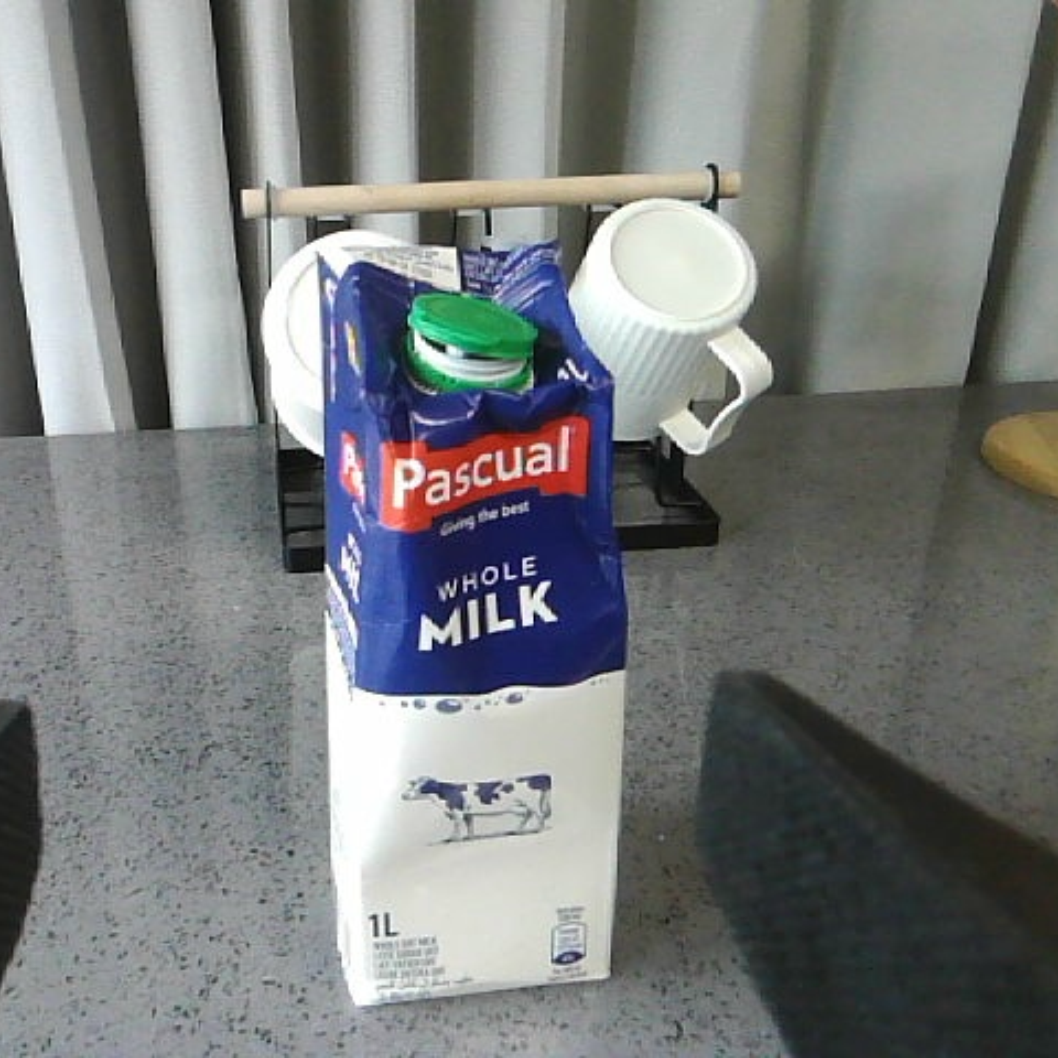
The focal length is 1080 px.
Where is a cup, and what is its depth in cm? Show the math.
Position in the image: (664, 285)
Opposite edges: (636, 204), (715, 445)
Size in pixels = sqrt((715 - 636)^2 + (445 - 204)^2) = 254 px
Physical size ≈ 11.9 cm
Depth = focal length * physical size / size in pixels = 1080 * 11.9 / 254 = 50.6 cm
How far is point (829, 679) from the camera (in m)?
0.45
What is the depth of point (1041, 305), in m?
0.75
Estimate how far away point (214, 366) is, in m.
0.71
